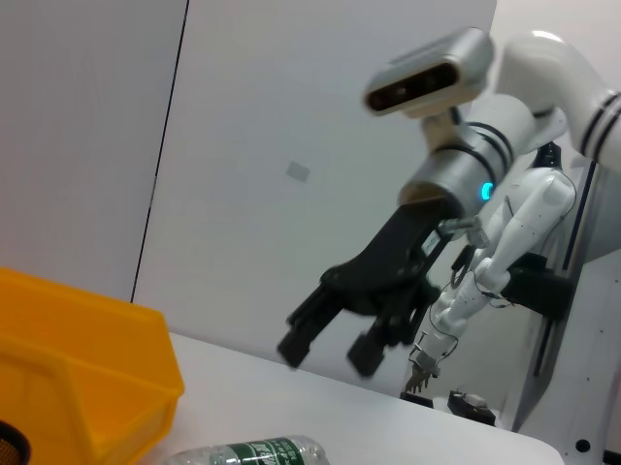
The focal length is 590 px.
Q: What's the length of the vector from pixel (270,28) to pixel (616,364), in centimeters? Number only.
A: 173.8
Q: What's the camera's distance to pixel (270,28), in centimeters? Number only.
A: 79.1
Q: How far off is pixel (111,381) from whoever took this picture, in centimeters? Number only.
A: 51.5
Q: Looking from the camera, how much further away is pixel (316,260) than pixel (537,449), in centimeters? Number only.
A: 10.7
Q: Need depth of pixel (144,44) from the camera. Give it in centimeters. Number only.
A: 72.1
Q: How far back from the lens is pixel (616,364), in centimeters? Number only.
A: 196.4
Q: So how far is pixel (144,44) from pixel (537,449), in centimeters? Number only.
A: 67.6
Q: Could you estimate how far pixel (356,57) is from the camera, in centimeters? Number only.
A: 77.9
